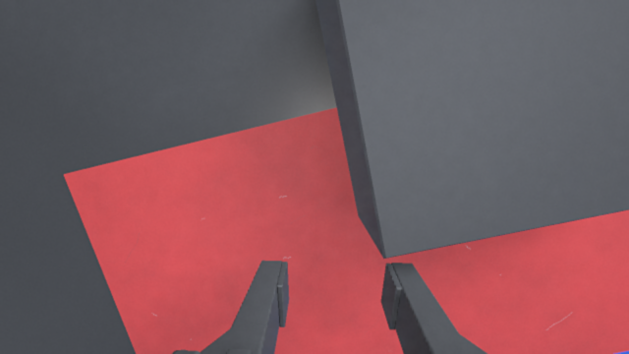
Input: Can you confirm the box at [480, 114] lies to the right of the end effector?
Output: yes
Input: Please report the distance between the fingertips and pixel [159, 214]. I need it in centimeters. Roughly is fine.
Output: 11 cm
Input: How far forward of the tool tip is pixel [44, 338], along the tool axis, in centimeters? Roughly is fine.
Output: 2 cm
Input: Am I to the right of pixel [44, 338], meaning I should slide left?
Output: yes
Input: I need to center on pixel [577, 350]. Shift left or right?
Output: right
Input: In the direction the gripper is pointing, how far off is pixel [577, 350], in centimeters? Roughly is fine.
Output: 3 cm
